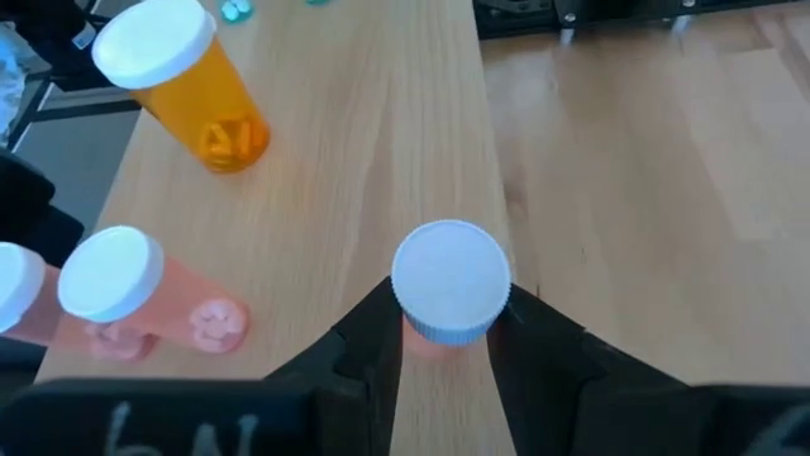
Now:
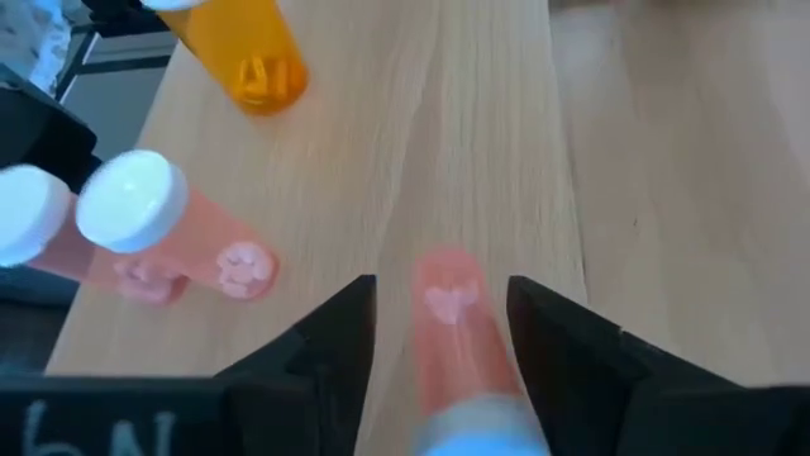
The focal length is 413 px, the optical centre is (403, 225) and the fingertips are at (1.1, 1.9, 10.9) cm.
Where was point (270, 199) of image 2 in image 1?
[238, 255]
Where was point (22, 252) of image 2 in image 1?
[2, 324]
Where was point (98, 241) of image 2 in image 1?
[80, 313]
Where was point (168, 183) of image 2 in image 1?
[147, 256]
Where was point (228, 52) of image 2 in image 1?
[192, 117]
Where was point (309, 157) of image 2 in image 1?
[273, 212]
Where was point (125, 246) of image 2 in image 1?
[106, 316]
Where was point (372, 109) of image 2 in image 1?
[330, 164]
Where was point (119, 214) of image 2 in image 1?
[101, 288]
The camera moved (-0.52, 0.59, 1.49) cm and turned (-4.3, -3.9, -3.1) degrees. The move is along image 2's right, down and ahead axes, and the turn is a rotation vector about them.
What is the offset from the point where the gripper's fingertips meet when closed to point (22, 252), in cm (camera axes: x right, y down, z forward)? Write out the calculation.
Same point in image 1: (2, 324)
Lens distortion: small
With the camera's turn undone = (2, 324) rotated by (4.3, 3.9, 3.1) degrees = (54, 267)
Disparity in x = 54 − 22 = 32 px
Pixels from centre = 54 − 403 = -349 px
Depth = (focal length × move right − pixels from centre × move ahead) / disparity = (413 × (-0.52) − (-349) × 1.49) / 32 = (-214.76 − (-520.01)) / 32 = 305.25 / 32 = 9.5 cm
Right of the camera = (x − centre x) × depth / focal length = (22 − 403) × 9.5 / 413 = -8.8 cm
Down from the camera = (y − centre y) × depth / focal length = (252 − 225) × 9.5 / 413 = 0.6 cm
Offset = (right, down, depth) − fingertips = (-8.8, 0.6, 9.5) − (1.1, 1.9, 10.9) = (-9.9, -1.3, -1.4) cm
Would closing now pinch that exact spot? no
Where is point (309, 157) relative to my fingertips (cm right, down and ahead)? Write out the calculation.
Same point in image 1: (273, 212)
Lens distortion: small
With the camera's turn undone = (273, 212) rotated by (4.3, 3.9, 3.1) degrees = (304, 175)
Disparity in y = 175 − 157 = 18 px
Pixels from centre = 175 − 225 = -50 px
Depth = (focal length × move down − pixels from centre × move ahead) / disparity = (413 × 0.59 − (-50) × 1.49) / 18 = (243.67 − (-74.5)) / 18 = 318.17 / 18 = 17.7 cm
Right of the camera = (x − centre x) × depth / focal length = (309 − 403) × 17.7 / 413 = -4.0 cm
Down from the camera = (y − centre y) × depth / focal length = (157 − 225) × 17.7 / 413 = -2.9 cm
Offset = (right, down, depth) − fingertips = (-4.0, -2.9, 17.7) − (1.1, 1.9, 10.9) = (-5.1, -4.8, 6.8) cm
Would closing now pinch that exact spot? no
